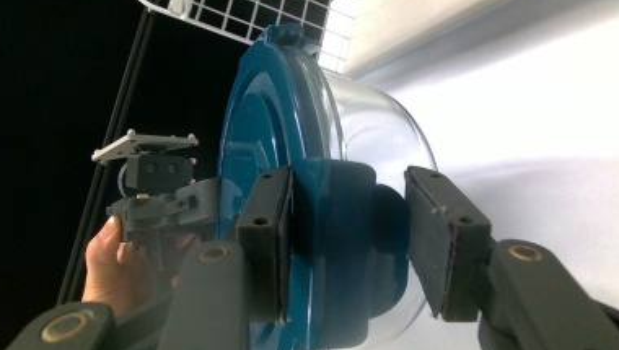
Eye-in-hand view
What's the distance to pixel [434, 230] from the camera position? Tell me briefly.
Pixel [434, 230] lies at roughly 3 in from the camera.
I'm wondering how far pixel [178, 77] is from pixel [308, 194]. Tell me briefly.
The Euclidean distance from pixel [308, 194] to pixel [178, 77] measures 49 in.
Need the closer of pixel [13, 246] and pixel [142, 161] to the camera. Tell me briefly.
In the depth comparison of pixel [13, 246] and pixel [142, 161], the closer one is pixel [142, 161].
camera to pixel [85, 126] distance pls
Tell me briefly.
Pixel [85, 126] sits 43 in from the camera.
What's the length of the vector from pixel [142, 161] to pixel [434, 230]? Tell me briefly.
The actual distance between pixel [142, 161] and pixel [434, 230] is close to 10 in.
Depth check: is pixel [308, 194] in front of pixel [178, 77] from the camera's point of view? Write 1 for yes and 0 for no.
1
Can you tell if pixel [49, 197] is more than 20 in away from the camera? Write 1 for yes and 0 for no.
1
